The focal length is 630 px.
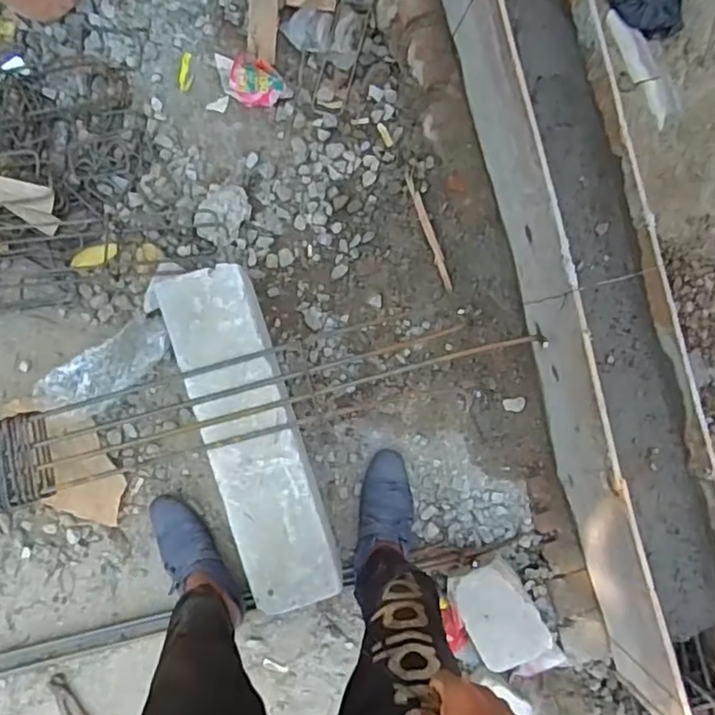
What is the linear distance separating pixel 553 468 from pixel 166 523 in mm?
764

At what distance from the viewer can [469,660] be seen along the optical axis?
1.206 meters

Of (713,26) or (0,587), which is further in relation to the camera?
(0,587)

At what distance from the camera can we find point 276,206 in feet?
4.166

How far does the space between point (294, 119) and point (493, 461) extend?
2.602ft

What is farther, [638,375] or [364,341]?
[364,341]

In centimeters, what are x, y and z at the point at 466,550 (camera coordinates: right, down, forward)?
(21.8, 38.8, 124.5)

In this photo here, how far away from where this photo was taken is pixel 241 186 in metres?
1.260

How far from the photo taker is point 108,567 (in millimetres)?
1253

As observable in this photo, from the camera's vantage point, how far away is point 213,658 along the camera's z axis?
80.9cm

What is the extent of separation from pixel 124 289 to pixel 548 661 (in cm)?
113.0

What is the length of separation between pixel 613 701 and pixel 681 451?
54.6 centimetres

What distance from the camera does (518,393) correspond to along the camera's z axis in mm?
1207

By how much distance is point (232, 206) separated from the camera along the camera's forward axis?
1.244 meters

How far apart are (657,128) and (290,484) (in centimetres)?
88.7

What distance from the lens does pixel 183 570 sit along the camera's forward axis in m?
1.191

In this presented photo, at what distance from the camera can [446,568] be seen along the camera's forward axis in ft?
4.065

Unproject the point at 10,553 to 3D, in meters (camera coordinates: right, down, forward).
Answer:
(-0.692, 0.391, 1.236)

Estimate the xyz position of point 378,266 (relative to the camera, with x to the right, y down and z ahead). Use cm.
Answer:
(4.1, -18.1, 126.1)

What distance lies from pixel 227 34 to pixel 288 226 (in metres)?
0.406

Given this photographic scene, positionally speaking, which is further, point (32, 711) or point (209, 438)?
point (32, 711)
